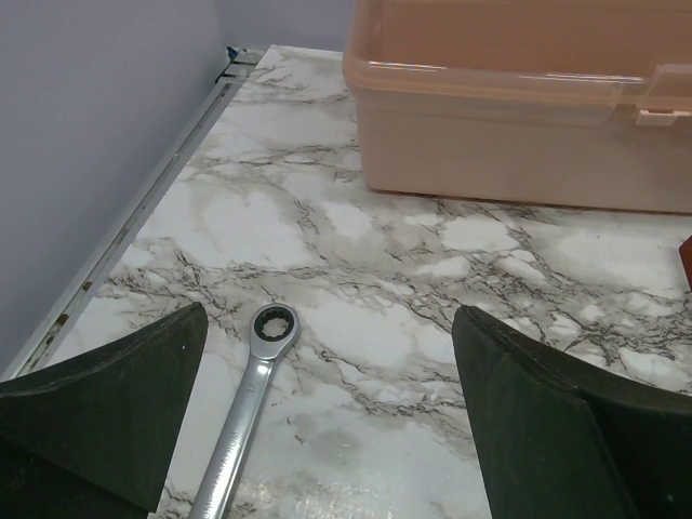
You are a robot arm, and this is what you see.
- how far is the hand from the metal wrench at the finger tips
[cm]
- 13.4 cm
